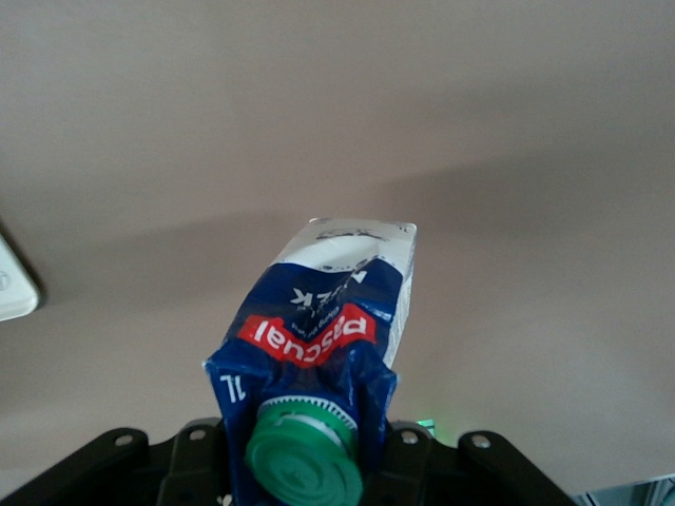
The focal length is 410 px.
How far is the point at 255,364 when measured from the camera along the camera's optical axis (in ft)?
0.382

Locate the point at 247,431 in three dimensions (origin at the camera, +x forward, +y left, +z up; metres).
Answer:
(0.121, 0.028, -0.053)

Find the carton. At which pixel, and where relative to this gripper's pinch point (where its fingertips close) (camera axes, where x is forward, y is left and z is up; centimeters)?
(329, 317), offset (-2.5, -0.7, 3.8)

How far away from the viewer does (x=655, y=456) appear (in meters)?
0.746

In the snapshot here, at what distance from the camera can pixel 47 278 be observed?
500mm

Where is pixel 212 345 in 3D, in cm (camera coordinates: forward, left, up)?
(56.3, 17.7, -12.5)

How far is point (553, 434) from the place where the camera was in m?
0.699

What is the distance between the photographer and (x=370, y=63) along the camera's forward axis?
412 mm

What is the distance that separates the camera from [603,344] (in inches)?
23.90

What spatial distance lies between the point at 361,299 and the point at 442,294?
0.426m

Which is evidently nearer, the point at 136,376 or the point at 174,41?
the point at 174,41

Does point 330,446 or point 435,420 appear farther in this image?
point 435,420

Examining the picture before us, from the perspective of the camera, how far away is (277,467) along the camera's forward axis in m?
0.109

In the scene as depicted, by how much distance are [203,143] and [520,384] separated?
1.880 ft

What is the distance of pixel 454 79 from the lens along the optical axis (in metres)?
0.423

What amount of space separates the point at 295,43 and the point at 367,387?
0.378 metres

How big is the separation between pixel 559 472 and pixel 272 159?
766 millimetres

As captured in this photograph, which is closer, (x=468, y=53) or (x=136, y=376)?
(x=468, y=53)
